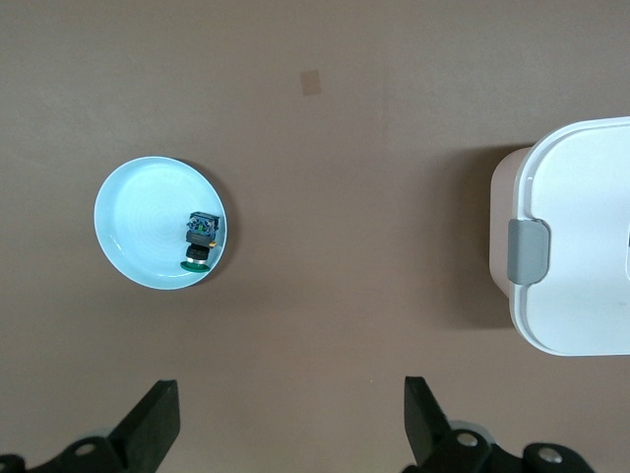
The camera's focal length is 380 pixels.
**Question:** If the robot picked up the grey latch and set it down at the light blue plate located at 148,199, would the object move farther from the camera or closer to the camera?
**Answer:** farther

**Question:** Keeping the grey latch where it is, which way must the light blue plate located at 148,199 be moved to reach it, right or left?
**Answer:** right

